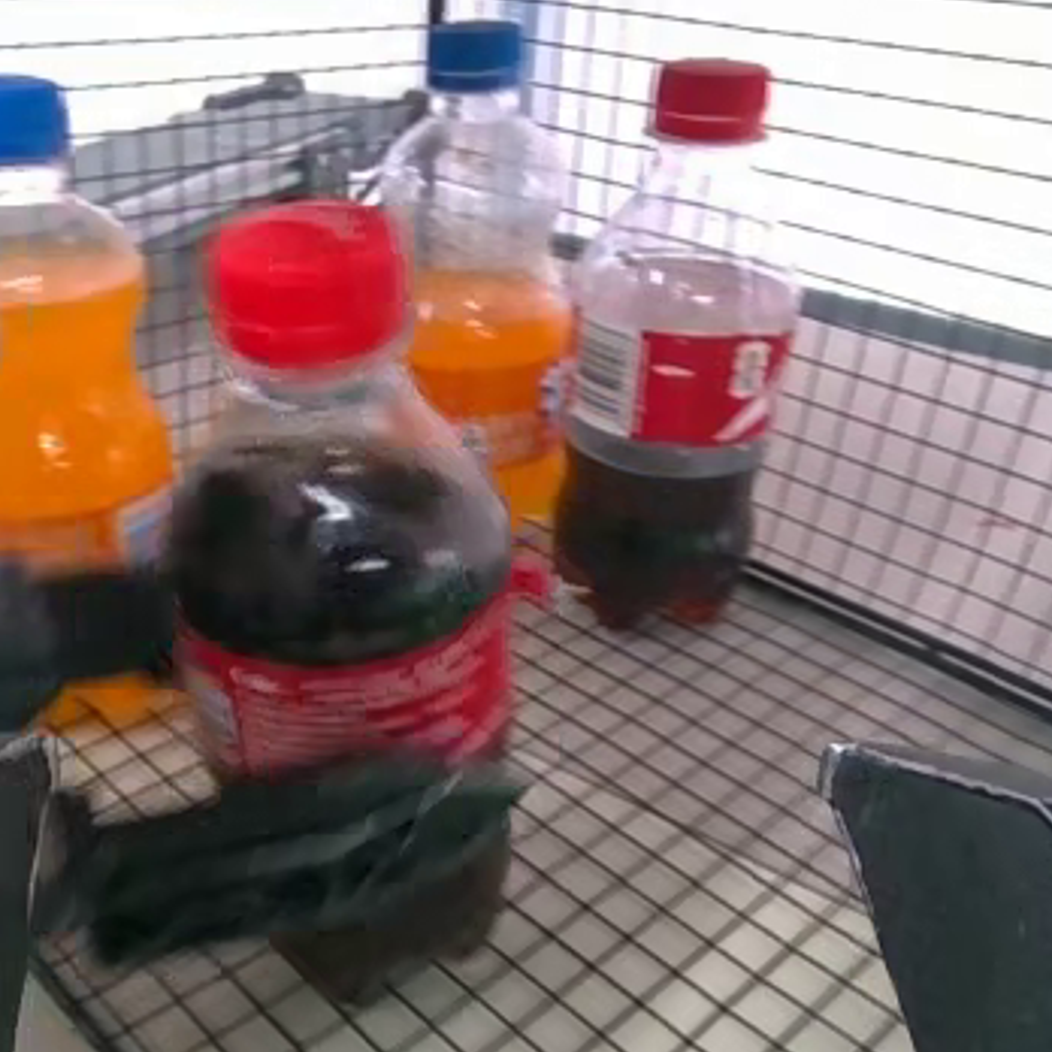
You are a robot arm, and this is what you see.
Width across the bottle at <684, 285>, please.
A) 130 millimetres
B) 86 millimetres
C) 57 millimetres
C)

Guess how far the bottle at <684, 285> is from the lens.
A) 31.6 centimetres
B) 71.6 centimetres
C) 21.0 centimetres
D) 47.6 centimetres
A)

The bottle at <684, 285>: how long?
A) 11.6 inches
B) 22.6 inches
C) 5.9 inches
C)

